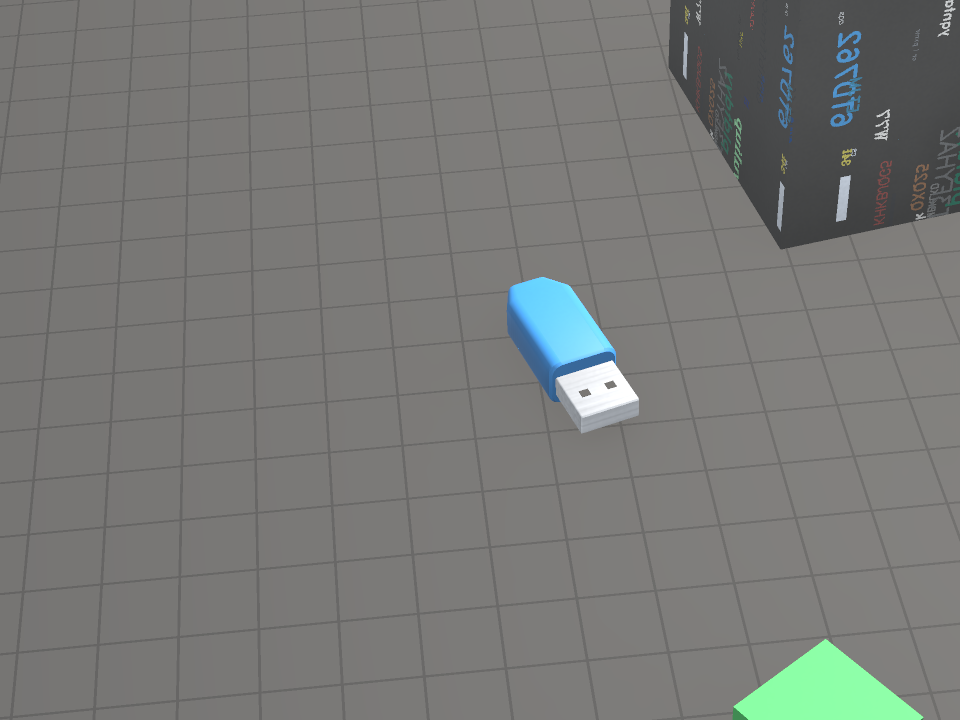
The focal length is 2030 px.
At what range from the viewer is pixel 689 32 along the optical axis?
1.473 ft

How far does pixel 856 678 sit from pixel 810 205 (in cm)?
13.0

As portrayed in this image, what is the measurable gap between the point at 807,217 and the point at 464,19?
0.12 m

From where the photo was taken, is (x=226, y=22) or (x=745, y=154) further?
(x=226, y=22)

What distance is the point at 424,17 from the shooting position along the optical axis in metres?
0.49

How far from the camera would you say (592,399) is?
38.0 cm

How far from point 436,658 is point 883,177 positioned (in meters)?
0.14

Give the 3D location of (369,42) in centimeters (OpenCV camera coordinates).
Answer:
(-2.6, -7.6, 48.4)

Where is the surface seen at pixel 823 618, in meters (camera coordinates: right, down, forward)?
(0.059, 0.044, 0.348)

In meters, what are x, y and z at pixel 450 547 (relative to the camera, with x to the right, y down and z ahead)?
(-0.005, 0.034, 0.364)

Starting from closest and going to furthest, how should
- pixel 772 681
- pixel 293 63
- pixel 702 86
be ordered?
1. pixel 772 681
2. pixel 702 86
3. pixel 293 63

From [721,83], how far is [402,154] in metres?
0.07

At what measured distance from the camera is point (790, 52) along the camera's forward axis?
1.281ft

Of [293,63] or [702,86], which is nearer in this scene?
[702,86]

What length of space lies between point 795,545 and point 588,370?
5.3 centimetres

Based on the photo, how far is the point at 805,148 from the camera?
1.325 ft

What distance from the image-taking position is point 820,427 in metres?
0.38

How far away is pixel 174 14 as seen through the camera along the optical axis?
496mm

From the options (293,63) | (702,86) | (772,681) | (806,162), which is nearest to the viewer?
(772,681)

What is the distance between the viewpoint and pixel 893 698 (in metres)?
0.31

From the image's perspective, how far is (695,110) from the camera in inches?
17.98

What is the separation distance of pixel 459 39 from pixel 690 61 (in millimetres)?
61
